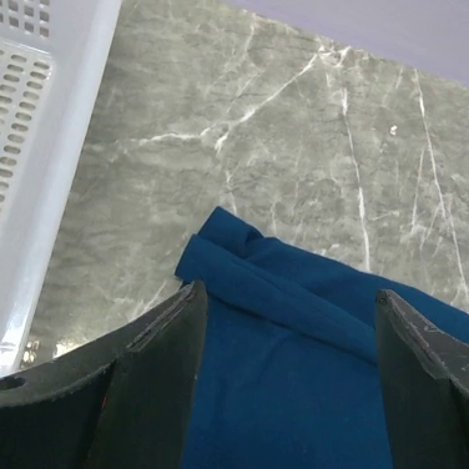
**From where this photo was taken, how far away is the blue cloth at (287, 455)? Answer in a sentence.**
The distance from the camera to the blue cloth is 0.366 meters.

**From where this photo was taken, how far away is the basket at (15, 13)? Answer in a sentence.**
The distance from the camera to the basket is 0.354 meters.

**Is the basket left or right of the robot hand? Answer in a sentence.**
Relative to the end effector, the basket falls on the left.

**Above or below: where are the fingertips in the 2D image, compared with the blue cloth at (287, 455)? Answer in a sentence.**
In the 2D image, the fingertips are above the blue cloth at (287, 455).

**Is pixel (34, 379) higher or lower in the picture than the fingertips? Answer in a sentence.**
In the picture, pixel (34, 379) appears lower than the fingertips.

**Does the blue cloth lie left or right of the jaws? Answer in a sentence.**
To bring the tool in line with the blue cloth, nudge it left.

